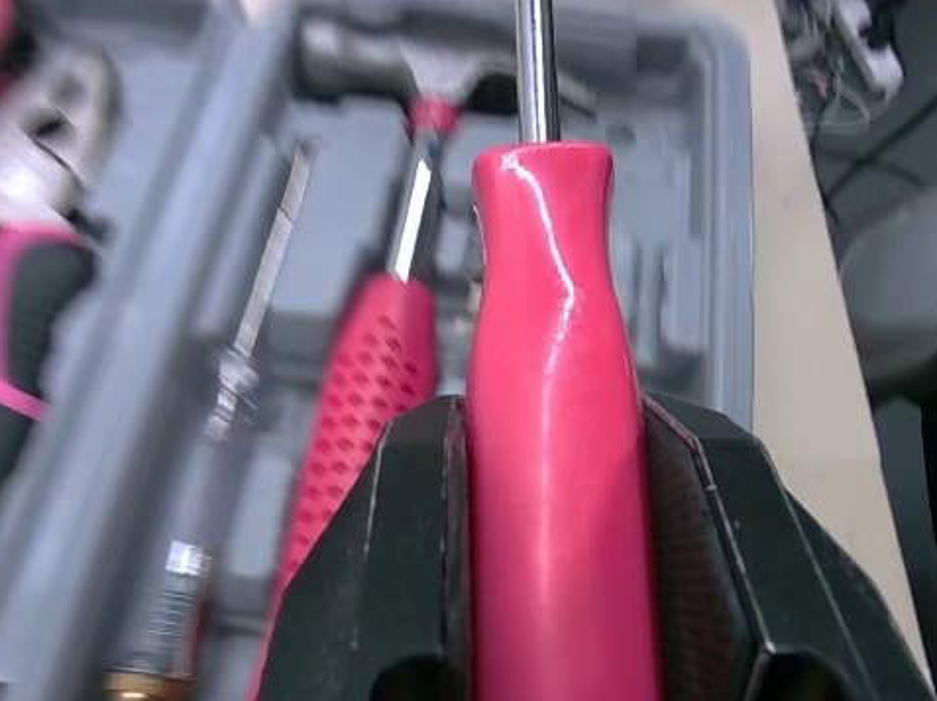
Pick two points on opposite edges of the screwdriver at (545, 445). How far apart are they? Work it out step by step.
True size ≈ 1.9 cm
Edges: (469, 447), (643, 444)
Apparent size = √((643 − 469)² + (447 − 444)²) = 174 px
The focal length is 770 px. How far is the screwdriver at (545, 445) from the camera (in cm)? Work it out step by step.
Distance from the camera = focal length × true size / apparent size = 770 × 1.9 / 174 = 8.4 cm
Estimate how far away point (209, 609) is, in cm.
14.0
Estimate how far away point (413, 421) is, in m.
0.09
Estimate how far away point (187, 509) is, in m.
0.15
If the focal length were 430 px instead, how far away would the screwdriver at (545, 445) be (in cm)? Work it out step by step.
Distance from the camera = focal length × true size / apparent size = 430 × 1.9 / 174 = 4.7 cm
